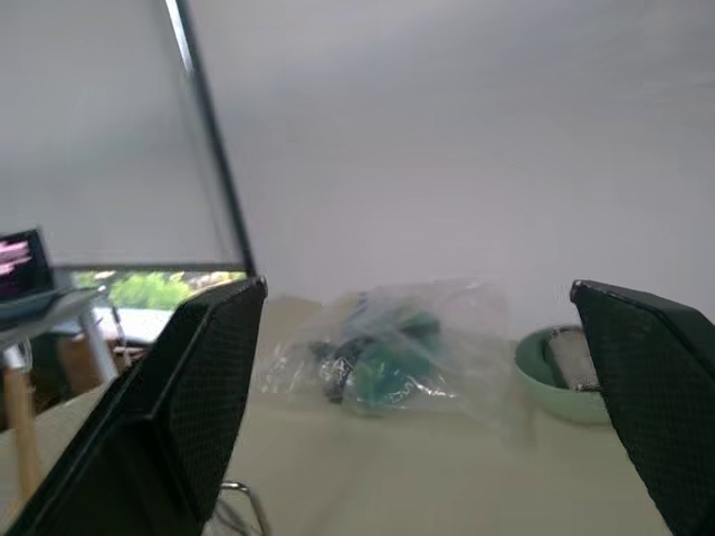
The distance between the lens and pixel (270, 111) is 83 cm.
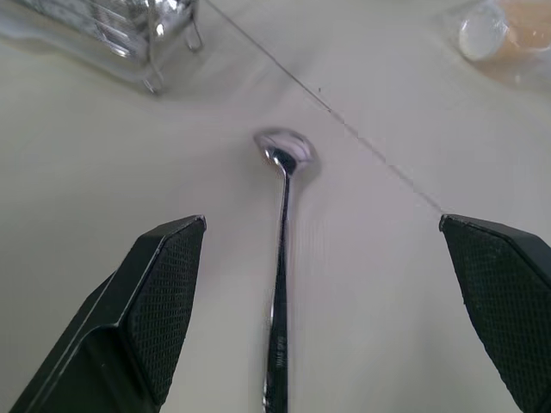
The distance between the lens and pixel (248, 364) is 15 cm.
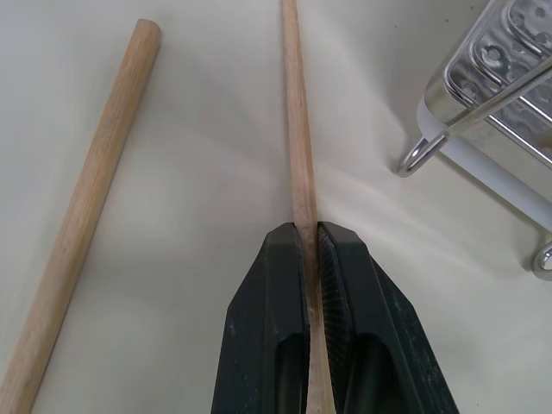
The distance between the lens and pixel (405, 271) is 10 cm.
